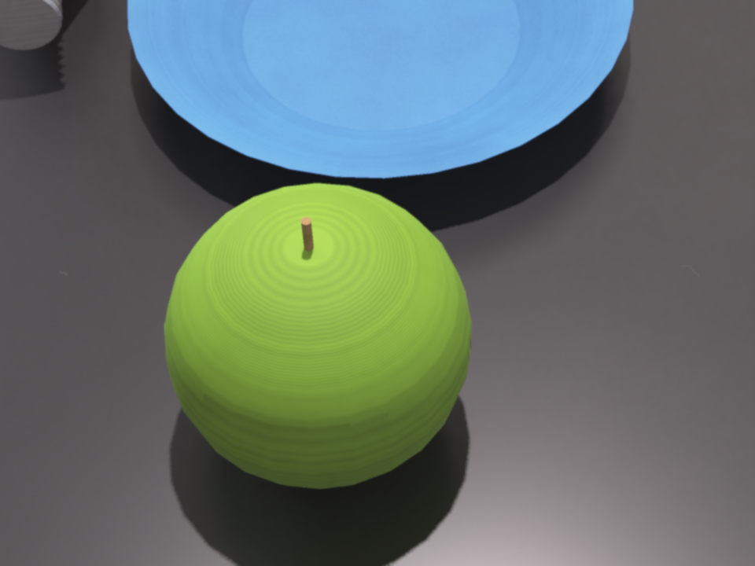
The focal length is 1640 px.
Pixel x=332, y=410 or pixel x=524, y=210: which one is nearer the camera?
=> pixel x=332, y=410
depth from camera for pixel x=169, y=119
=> 53.8 cm
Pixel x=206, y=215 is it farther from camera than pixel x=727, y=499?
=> yes
